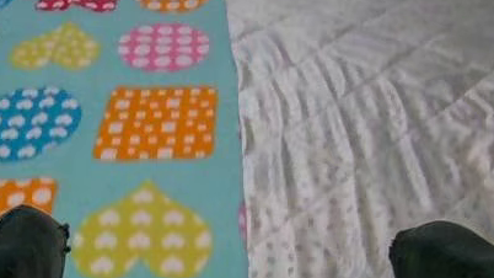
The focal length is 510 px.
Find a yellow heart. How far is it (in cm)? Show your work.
Pixel: (146, 226)
Edges: (79, 231), (209, 231)
Size in the image = 209 - 79 = 130 px
Physical size ≈ 12.4 cm
Distance = focal length * physical size / size in the image = 510 * 12.4 / 130 = 48.6 cm
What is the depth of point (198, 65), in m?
0.676
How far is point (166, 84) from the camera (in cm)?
64.8
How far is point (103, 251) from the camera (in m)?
0.463
